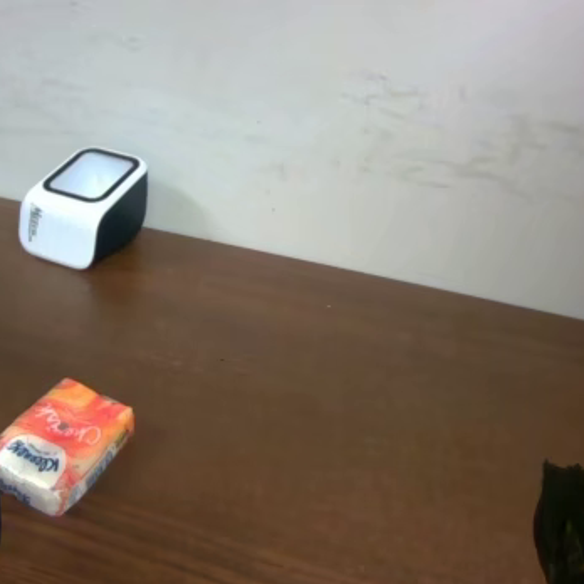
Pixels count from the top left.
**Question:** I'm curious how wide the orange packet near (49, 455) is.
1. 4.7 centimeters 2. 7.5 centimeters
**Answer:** 2.

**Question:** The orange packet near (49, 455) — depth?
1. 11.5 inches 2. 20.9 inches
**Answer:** 1.

